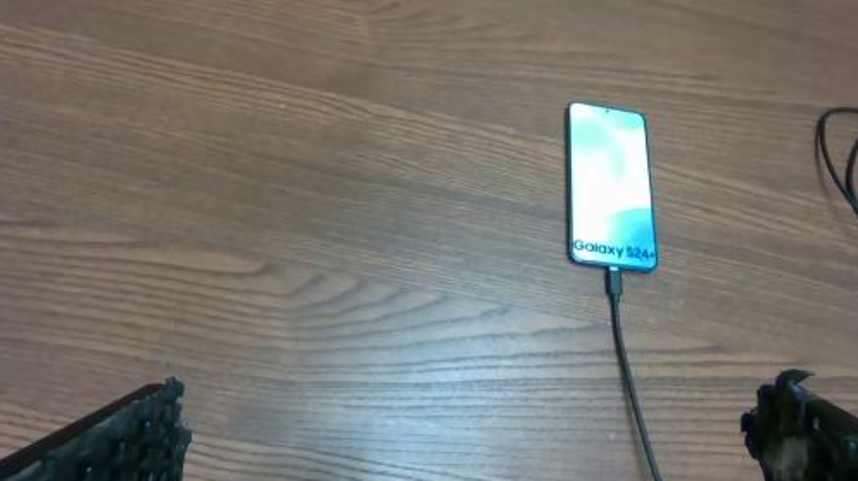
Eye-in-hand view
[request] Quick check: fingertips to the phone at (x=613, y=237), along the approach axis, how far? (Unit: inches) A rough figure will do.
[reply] 13 inches or so.
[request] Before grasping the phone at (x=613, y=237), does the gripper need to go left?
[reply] Nope.
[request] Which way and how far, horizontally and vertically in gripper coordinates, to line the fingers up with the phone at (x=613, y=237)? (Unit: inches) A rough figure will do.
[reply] Move the gripper 5 inches to the right and 6 inches down.
